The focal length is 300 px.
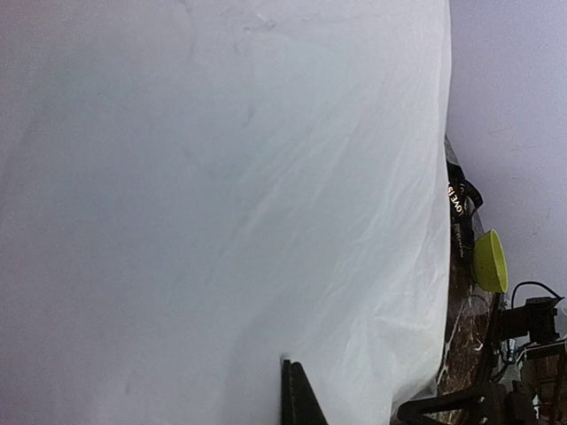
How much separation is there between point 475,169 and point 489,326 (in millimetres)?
387

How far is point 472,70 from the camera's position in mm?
574

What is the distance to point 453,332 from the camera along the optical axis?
1.077 feet

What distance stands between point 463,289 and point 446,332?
109mm

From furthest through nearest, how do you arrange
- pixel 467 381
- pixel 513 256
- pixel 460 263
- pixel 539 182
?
pixel 513 256 > pixel 539 182 > pixel 460 263 > pixel 467 381

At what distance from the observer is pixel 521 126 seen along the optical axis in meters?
0.530

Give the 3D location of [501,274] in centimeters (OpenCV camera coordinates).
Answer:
(41.3, 11.0, 44.1)

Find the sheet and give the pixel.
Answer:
(221,177)

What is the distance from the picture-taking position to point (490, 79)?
55.0 cm

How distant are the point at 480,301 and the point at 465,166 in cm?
36.7

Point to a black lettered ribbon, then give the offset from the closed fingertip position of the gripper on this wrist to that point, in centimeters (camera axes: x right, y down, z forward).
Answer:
(457, 202), offset (29.4, -7.3, 34.3)

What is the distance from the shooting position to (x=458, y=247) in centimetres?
40.9

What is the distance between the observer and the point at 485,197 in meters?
0.637

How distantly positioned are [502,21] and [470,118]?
267mm

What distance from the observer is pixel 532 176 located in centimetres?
53.9

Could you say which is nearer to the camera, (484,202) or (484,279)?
(484,279)

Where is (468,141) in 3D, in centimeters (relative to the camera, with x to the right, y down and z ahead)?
(47.6, -18.0, 63.4)

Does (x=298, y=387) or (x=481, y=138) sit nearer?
(x=298, y=387)

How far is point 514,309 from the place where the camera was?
45.7 cm
